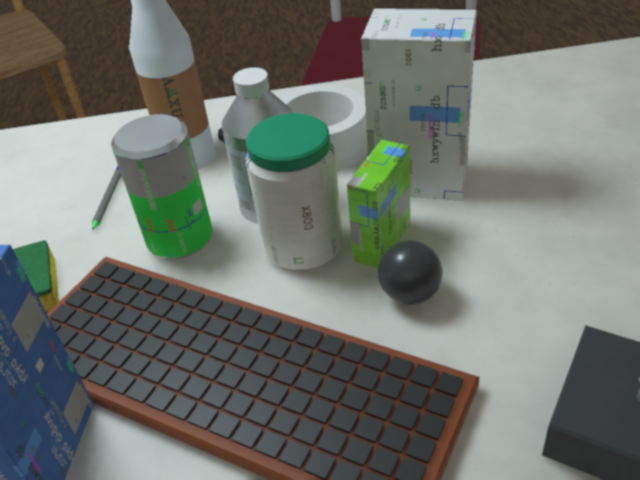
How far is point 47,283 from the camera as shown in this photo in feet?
1.99

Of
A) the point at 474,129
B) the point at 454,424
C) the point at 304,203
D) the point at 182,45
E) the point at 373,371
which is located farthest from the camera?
the point at 474,129

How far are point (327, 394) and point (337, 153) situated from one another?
11.71 inches

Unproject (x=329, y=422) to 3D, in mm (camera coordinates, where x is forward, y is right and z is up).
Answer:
(486, 7, -128)

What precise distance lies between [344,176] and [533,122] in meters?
0.23

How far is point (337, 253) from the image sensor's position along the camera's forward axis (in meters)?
0.63

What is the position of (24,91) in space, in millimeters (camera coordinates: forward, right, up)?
(2850, -1219, 612)

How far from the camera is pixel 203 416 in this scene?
1.629ft

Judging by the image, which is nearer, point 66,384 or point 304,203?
point 66,384

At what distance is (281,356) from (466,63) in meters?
0.29

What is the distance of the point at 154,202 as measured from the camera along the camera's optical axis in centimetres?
60.3

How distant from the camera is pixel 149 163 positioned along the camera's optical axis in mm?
576

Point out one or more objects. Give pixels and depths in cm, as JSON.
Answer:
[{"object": "can", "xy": [163, 185], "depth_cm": 59.3}]

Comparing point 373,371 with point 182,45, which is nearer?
point 373,371

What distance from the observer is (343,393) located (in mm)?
504

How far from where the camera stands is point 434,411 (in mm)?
482

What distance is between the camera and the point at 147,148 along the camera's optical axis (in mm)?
575

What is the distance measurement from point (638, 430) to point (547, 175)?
321mm
